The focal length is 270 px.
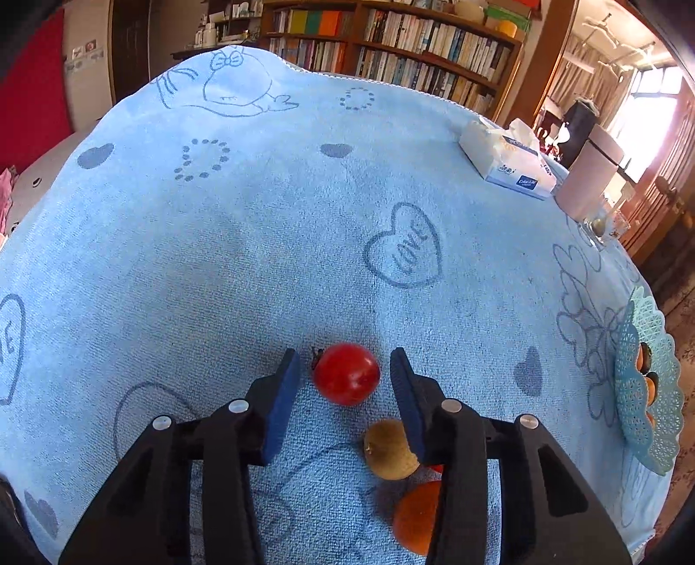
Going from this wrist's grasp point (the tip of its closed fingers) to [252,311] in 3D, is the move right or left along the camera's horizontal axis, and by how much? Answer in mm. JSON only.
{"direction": "left", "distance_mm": 49}

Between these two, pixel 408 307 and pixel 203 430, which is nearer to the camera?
pixel 203 430

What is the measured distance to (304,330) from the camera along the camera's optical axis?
136 millimetres

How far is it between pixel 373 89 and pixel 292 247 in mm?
339

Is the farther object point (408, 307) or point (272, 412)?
point (408, 307)

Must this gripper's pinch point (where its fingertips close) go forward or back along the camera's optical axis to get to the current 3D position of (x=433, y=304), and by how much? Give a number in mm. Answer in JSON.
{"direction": "forward", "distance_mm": 30}

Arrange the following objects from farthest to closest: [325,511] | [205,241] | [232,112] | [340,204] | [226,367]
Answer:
[232,112] > [340,204] > [205,241] > [226,367] > [325,511]

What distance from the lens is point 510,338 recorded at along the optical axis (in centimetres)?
15.7

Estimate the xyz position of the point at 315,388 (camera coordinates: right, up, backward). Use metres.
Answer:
(-0.014, -0.048, -0.120)

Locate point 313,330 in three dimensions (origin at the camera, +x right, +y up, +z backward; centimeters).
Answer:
(-1.6, -2.3, -13.7)

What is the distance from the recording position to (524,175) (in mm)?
256

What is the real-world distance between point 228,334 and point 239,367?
0.02 metres

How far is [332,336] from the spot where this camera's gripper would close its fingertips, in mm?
13

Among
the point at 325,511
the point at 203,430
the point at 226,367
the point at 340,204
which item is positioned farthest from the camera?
the point at 340,204

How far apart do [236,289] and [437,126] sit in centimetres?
35.4

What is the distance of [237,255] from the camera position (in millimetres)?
153

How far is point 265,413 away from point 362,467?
0.205ft

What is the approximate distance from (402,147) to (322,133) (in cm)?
8.9

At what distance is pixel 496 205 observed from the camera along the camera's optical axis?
0.24 metres

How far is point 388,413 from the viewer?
4.72 inches

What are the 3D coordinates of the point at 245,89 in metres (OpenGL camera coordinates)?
(-0.126, 0.248, -0.253)

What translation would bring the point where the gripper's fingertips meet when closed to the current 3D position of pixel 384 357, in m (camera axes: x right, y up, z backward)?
(0.021, -0.002, -0.005)

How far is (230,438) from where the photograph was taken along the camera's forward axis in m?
0.06

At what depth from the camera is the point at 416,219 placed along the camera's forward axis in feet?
0.65

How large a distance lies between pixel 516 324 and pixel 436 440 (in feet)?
0.45

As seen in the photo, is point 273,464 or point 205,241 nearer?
point 273,464

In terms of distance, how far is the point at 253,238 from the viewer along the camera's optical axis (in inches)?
6.35
